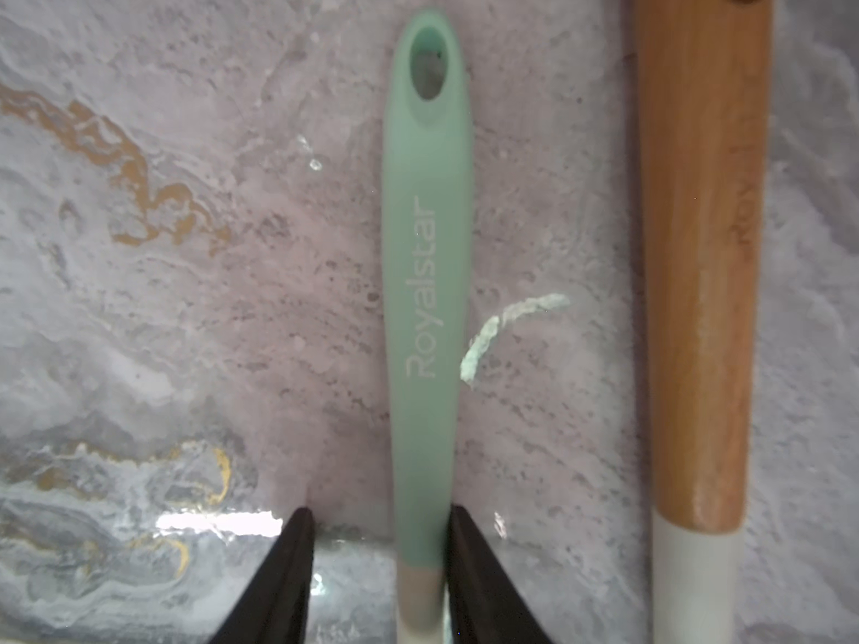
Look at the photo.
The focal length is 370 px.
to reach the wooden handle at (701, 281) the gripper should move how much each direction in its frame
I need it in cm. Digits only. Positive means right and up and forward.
(+6.6, +6.1, +0.8)

